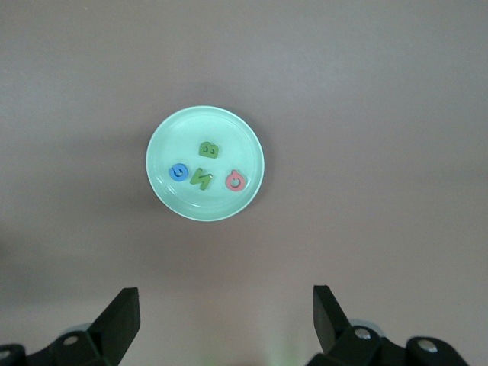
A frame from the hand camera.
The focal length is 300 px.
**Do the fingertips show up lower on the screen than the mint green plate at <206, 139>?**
Yep

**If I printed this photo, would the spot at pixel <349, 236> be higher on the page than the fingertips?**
Yep

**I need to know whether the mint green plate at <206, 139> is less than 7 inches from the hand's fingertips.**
Nope

